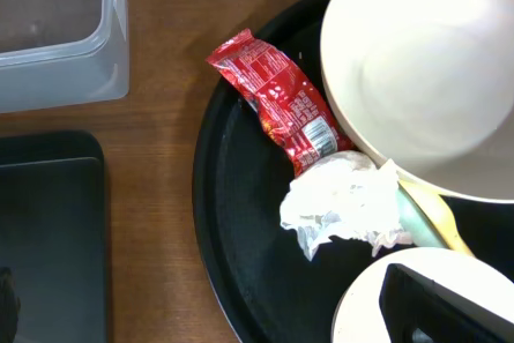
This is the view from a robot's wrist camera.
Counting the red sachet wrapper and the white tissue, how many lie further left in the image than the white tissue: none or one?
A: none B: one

B

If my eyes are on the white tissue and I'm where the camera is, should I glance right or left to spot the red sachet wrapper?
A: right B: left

B

